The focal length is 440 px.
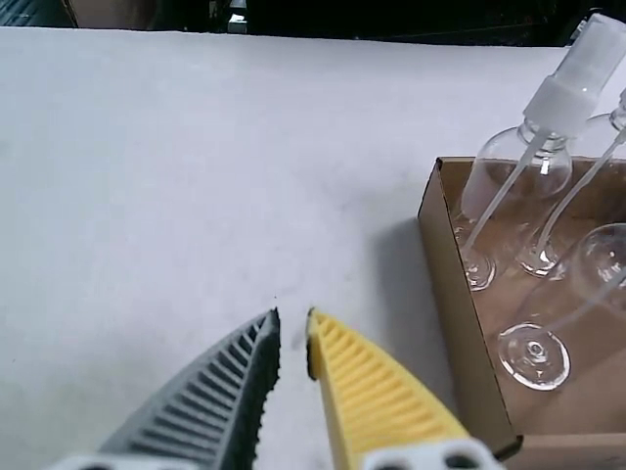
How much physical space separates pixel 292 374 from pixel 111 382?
92 mm

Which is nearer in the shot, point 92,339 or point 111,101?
point 92,339

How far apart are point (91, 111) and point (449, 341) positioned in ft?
1.02

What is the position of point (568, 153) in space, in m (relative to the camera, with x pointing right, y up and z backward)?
(0.115, 0.037, -0.199)

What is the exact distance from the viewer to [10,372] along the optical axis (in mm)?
225

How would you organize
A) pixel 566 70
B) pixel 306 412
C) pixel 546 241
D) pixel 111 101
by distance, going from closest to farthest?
pixel 566 70, pixel 306 412, pixel 546 241, pixel 111 101

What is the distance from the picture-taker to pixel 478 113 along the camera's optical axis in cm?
36.8

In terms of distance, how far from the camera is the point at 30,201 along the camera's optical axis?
29.2 cm

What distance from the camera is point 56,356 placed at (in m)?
0.23

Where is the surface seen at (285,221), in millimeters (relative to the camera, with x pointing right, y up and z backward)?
(-18, 10, -293)

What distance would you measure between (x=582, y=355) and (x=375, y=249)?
0.426ft

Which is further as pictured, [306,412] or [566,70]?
[306,412]

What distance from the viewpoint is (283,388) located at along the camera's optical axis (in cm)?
22.7

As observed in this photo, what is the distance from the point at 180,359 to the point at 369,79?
0.924 ft

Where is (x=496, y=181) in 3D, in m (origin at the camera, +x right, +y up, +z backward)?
(0.088, 0.026, -0.212)

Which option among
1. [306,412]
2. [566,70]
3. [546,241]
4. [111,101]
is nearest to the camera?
[566,70]

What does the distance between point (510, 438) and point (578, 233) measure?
0.18m

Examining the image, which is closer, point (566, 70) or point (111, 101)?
point (566, 70)

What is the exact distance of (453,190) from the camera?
10.85 inches

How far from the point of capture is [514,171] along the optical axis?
201 mm

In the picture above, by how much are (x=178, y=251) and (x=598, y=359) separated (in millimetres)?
251

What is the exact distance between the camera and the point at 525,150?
0.20m

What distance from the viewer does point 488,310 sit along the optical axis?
260 millimetres
